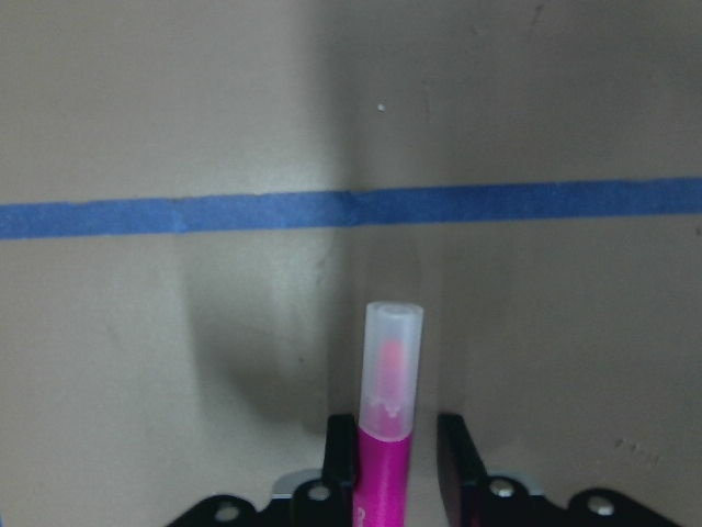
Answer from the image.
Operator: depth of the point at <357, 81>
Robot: 135 mm
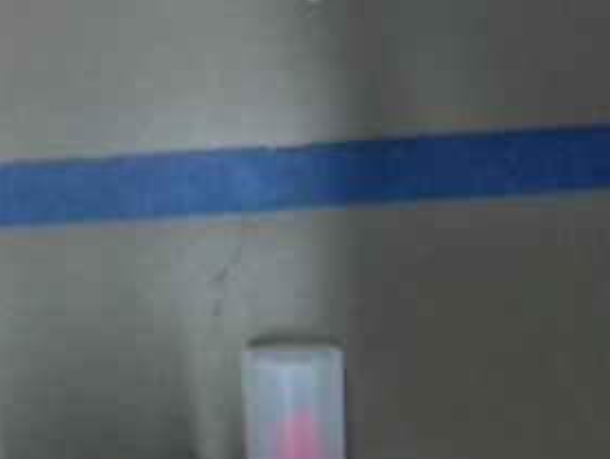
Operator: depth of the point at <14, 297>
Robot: 167 mm
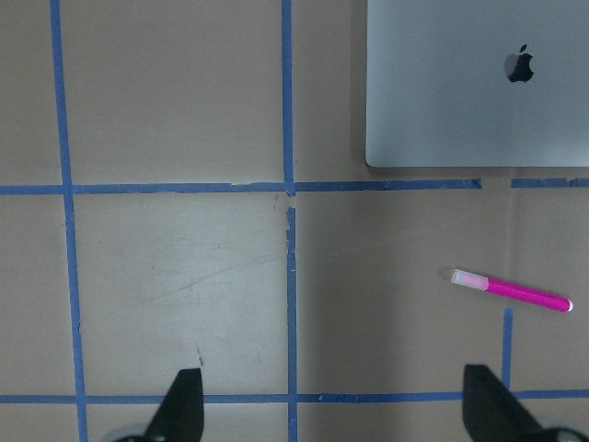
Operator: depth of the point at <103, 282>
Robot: 474 mm
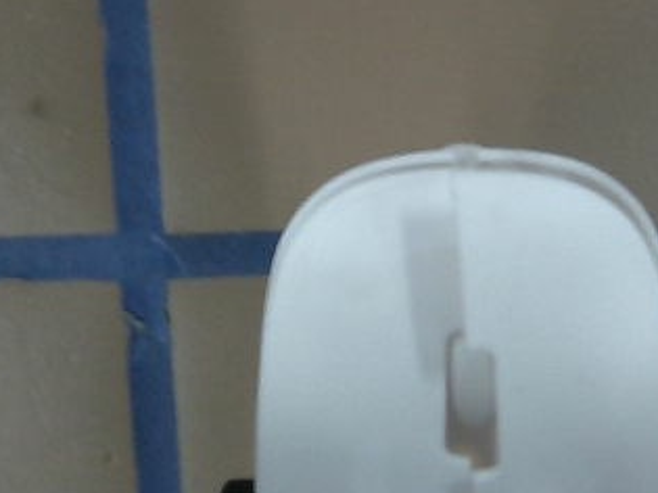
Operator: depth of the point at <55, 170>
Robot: 208 mm
